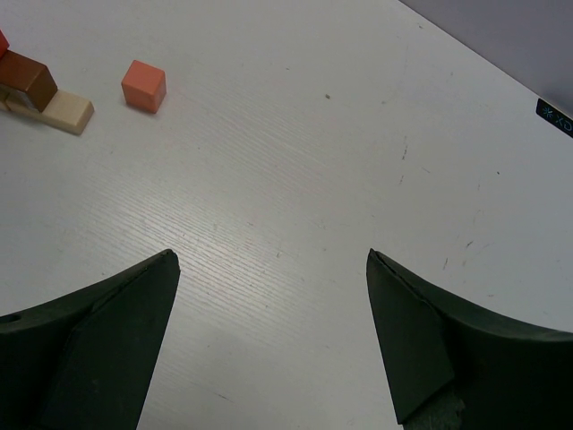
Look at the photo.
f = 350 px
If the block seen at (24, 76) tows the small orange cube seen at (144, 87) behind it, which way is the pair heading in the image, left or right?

left

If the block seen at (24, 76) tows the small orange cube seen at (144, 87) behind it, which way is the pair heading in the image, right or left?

left

